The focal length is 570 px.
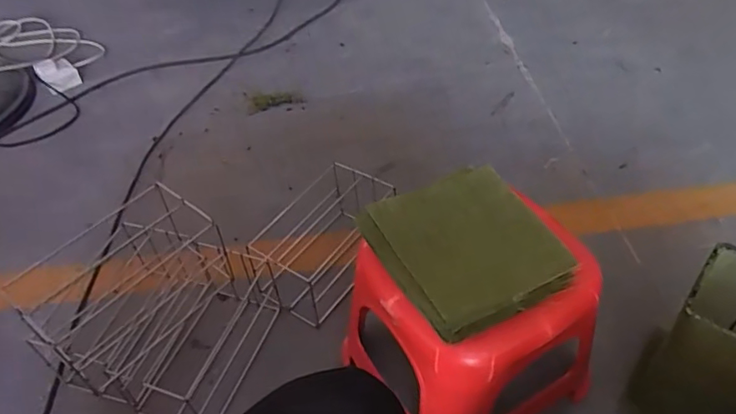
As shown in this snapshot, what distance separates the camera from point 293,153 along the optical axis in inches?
50.81

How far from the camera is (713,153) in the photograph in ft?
4.076

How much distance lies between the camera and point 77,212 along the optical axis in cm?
120.4

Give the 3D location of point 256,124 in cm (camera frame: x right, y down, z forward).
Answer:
(-27.5, -20.3, 140.1)

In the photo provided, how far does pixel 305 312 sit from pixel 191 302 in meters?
0.205

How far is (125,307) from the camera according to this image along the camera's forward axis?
1041 mm

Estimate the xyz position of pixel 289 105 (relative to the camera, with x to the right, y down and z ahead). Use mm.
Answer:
(-200, -257, 1437)

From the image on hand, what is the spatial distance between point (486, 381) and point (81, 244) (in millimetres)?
761

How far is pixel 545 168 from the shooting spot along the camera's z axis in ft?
4.092

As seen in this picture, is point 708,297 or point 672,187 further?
point 672,187

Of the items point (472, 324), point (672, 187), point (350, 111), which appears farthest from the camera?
point (350, 111)

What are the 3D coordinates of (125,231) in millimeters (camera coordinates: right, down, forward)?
(-424, 43, 994)

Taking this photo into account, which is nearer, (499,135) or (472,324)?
(472,324)

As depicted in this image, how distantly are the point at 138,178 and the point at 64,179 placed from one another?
0.550 feet

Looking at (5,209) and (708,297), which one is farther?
(5,209)

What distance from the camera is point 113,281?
103.8 centimetres

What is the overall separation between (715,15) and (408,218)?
1.520 meters

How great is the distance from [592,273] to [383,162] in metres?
0.669

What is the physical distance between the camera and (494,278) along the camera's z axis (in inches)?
25.00

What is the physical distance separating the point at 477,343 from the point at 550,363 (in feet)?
0.557

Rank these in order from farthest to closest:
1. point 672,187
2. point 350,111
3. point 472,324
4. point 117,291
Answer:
point 350,111 → point 672,187 → point 117,291 → point 472,324

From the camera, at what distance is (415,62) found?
61.59 inches

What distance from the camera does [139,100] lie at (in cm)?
149.5
